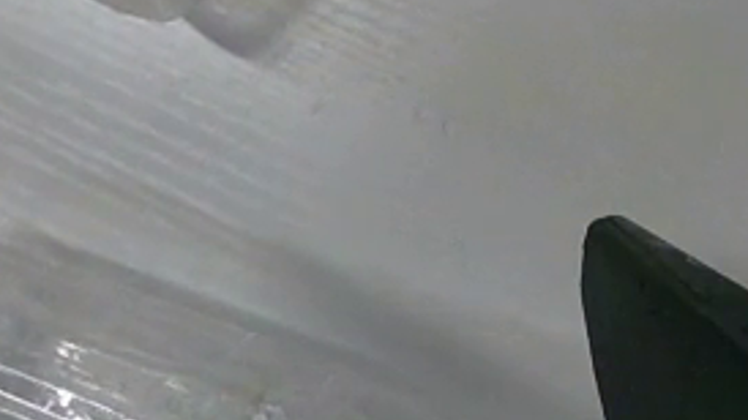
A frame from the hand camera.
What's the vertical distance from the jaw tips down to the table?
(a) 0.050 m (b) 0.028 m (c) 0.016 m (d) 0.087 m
d
